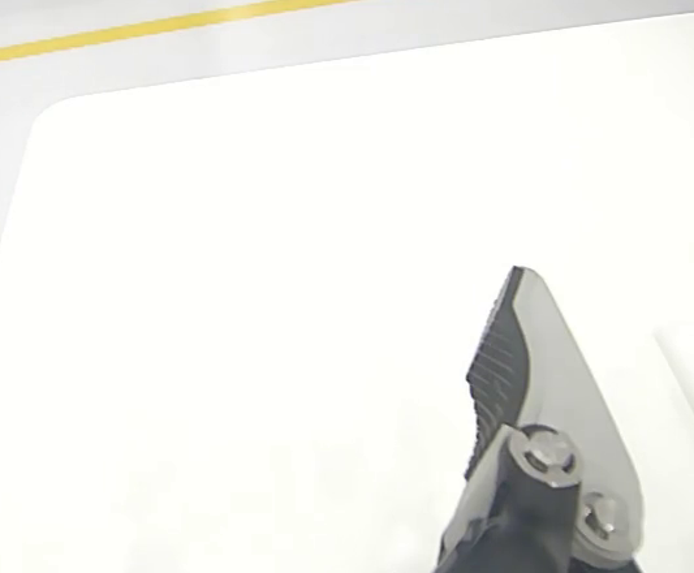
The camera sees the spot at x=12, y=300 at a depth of 32 cm.
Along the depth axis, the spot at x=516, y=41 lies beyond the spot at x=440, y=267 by 13 cm.
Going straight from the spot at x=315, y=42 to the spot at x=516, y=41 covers 139 cm.
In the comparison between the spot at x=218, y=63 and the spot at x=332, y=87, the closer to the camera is the spot at x=332, y=87.
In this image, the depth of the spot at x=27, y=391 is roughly 28 cm.
